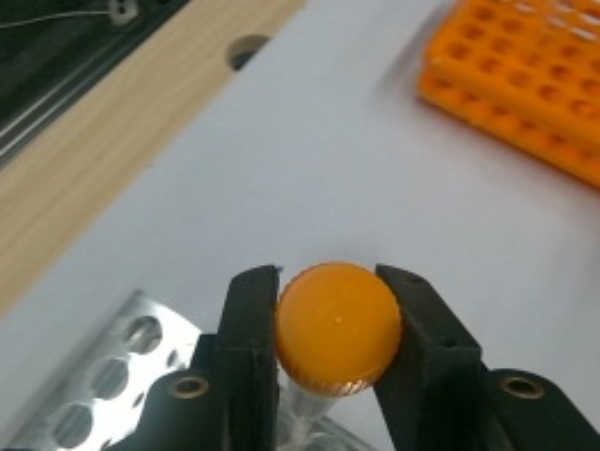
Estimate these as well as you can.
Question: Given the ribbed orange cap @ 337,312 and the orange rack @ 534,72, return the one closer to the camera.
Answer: The ribbed orange cap.

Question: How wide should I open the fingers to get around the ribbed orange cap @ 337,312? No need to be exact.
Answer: Around 2 cm.

